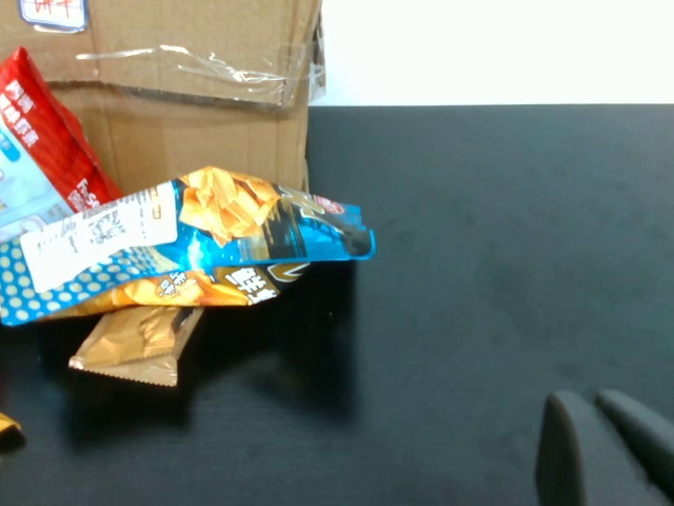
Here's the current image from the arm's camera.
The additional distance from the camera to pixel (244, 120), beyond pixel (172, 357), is 0.06 metres.
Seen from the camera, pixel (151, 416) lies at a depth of 0.36 metres.
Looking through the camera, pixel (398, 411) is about 0.37 metres away.
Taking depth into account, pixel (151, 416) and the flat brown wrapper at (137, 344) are 0.04 metres apart.
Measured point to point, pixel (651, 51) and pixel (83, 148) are 0.52 metres apart.
